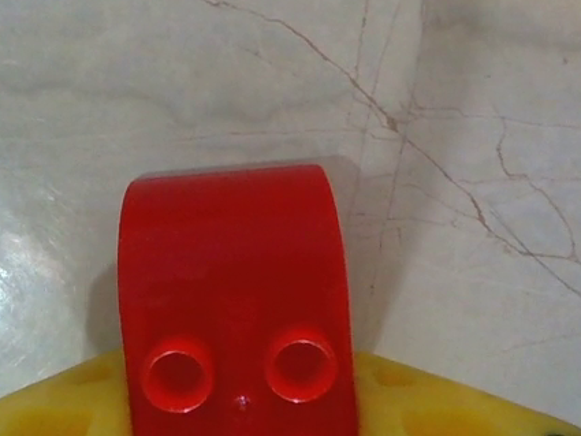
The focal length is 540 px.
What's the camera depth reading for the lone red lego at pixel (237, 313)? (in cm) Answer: Approx. 6.9 centimeters.
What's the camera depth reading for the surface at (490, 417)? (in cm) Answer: Approx. 7.1 centimeters.
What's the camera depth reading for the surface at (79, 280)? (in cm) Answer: Approx. 8.9 centimeters.
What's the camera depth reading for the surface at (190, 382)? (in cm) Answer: Approx. 6.9 centimeters.
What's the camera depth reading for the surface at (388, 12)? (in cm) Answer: Approx. 8.8 centimeters.
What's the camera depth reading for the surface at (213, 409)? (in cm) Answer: Approx. 7.0 centimeters.
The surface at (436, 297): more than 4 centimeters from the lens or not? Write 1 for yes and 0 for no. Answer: 1
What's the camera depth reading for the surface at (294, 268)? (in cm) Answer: Approx. 7.0 centimeters.
